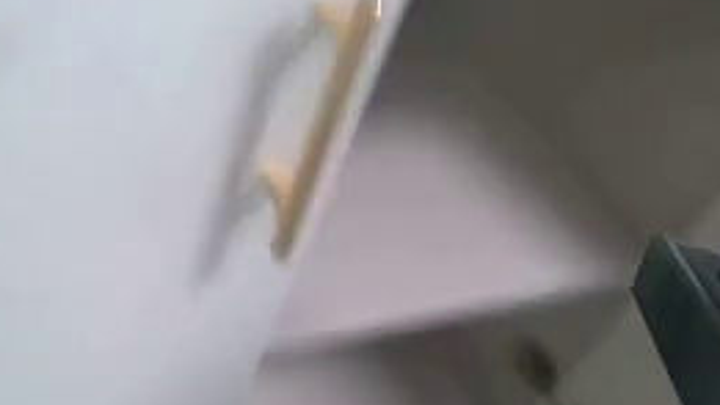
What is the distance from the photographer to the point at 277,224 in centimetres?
45.9

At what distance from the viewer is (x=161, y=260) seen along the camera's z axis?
433 mm

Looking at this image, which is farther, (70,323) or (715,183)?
(715,183)

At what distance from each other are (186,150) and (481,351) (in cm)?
59.4

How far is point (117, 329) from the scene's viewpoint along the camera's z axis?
17.94 inches

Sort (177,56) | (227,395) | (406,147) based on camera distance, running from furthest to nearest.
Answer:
(406,147) → (227,395) → (177,56)

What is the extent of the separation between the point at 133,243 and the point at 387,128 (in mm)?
413

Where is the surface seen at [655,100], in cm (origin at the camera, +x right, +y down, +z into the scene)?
(22.4, -7.7, 74.1)

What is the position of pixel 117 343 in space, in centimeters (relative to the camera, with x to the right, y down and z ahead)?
(-13.0, 7.5, 46.4)

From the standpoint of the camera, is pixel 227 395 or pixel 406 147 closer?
pixel 227 395

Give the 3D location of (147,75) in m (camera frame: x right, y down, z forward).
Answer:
(-0.082, -0.049, 0.345)

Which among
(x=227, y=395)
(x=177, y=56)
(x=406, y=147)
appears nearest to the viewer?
(x=177, y=56)

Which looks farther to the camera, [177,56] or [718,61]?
[718,61]

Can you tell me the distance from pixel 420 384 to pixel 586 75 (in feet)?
1.194

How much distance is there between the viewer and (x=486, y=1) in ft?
2.901

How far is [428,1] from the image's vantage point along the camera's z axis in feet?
3.114

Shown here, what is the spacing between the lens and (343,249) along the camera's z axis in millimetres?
659

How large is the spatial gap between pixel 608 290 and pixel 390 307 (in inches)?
9.58

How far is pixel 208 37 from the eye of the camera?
0.348 m

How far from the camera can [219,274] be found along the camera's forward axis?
46.8cm

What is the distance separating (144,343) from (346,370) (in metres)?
0.481

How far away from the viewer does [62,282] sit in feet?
1.332

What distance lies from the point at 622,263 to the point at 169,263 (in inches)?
16.84
